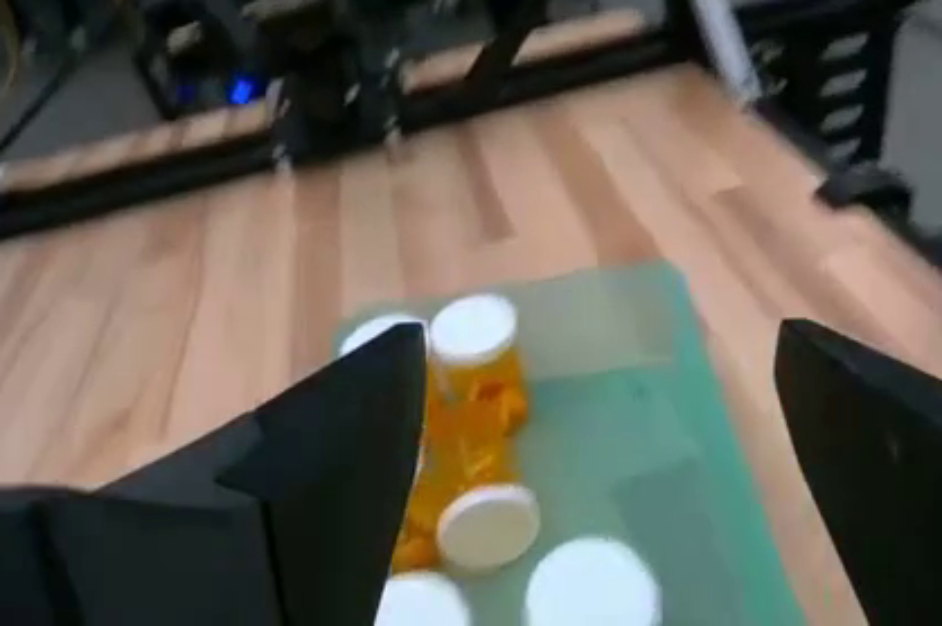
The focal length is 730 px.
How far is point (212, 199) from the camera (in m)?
0.694
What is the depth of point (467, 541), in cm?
32.6
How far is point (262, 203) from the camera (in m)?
0.669
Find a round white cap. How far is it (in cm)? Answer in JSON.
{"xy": [487, 523], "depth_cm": 32.4}
